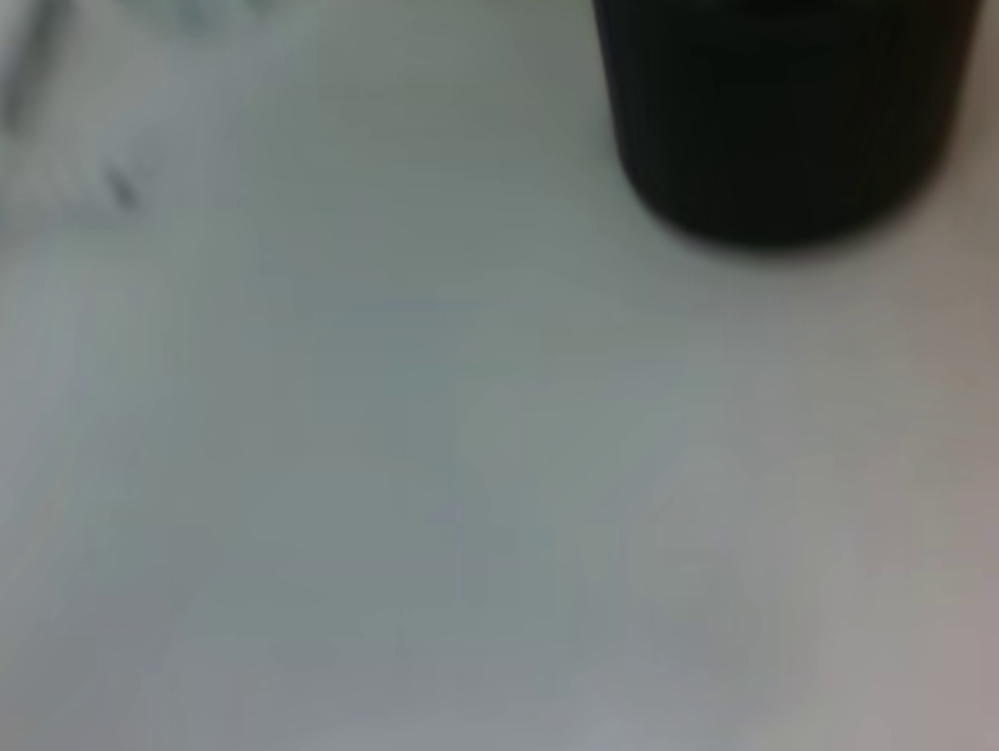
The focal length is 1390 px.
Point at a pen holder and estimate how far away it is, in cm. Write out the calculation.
Pixel: (788, 54)
Endpoints: (597, 18), (974, 18)
Span in pixels = 974 - 597 = 377 px
Actual span ≈ 7.2 cm
Distance = focal length × actual span / span in pixels = 1390 × 7.2 / 377 = 26.5 cm
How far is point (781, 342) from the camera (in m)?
0.318
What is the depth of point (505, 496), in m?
0.317
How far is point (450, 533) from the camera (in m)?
0.316
